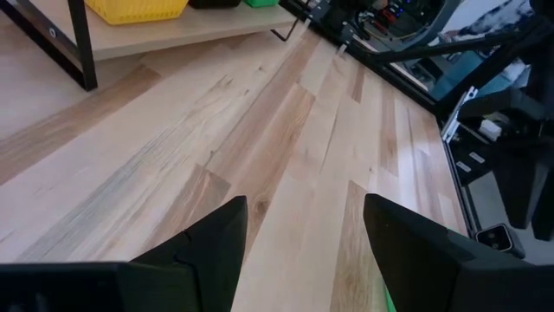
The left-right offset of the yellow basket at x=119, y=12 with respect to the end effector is 160mm left.
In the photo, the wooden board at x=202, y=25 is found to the left of the gripper.
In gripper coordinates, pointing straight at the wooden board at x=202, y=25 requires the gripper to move up.
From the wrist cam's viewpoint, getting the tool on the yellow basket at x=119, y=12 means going up.
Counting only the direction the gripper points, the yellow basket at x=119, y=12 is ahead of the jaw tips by 192mm.
